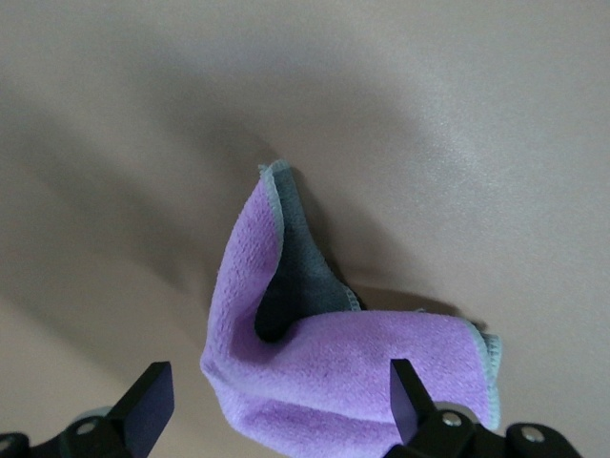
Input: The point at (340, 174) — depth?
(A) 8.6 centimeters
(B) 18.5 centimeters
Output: B
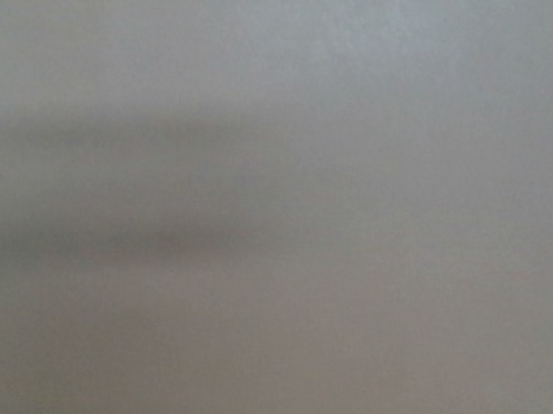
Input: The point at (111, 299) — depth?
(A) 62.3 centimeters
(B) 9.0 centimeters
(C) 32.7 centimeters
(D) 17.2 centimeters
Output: A
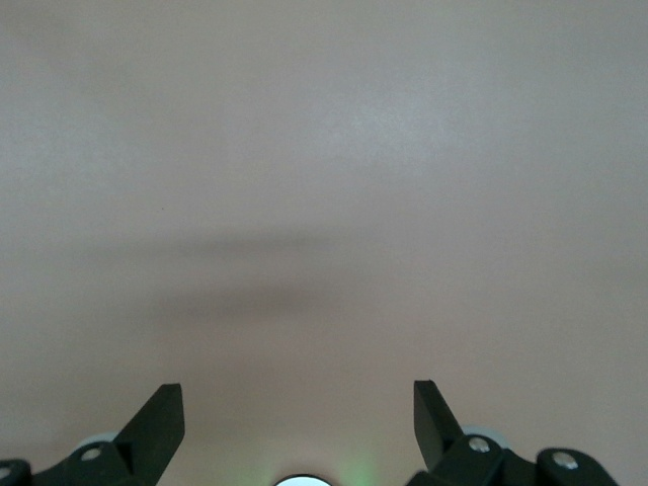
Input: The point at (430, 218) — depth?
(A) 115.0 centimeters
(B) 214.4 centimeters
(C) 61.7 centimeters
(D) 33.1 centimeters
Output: C
